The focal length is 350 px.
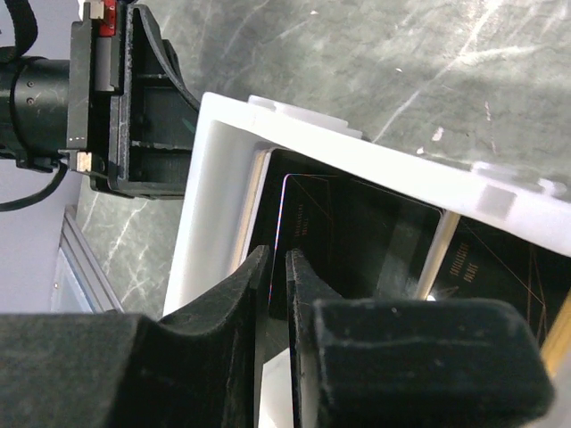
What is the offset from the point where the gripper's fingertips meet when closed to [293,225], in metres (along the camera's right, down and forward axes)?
(0.004, -0.010, 0.020)

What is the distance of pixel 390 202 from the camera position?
16.4cm

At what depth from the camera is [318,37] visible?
0.21 m

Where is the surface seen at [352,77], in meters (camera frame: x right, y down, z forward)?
(0.033, -0.074, 0.193)

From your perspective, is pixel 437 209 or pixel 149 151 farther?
pixel 149 151

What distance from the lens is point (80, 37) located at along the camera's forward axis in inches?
6.82

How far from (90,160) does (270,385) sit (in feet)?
0.43

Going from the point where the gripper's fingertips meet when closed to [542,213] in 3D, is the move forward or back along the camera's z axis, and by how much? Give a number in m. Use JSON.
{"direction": "back", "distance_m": 0.072}

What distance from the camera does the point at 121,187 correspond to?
177 millimetres

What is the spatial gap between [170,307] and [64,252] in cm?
46.1

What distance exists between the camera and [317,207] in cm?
17.4

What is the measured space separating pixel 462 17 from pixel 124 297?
1.366 feet

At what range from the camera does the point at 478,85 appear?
0.15 metres

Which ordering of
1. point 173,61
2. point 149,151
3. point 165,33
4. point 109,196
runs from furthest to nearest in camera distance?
1. point 109,196
2. point 165,33
3. point 173,61
4. point 149,151

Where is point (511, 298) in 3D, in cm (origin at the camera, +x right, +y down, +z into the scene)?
(8.7, 3.4, 13.7)

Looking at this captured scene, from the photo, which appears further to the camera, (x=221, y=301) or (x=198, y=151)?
(x=198, y=151)

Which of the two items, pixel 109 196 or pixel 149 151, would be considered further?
pixel 109 196

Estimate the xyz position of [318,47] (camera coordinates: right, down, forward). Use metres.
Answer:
(0.016, -0.097, 0.207)

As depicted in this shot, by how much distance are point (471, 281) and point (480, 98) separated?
79 millimetres

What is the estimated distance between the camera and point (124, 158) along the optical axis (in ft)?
0.58

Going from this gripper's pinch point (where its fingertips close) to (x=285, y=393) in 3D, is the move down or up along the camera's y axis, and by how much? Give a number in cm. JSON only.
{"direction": "down", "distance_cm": 5.9}

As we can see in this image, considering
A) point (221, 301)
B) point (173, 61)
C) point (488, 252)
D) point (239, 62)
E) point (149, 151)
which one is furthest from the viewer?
point (239, 62)

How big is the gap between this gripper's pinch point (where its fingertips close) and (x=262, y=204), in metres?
0.03

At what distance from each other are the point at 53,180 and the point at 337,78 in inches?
7.17

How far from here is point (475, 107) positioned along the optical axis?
0.15 meters

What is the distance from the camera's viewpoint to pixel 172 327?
69mm

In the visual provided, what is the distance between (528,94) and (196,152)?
14.1 centimetres
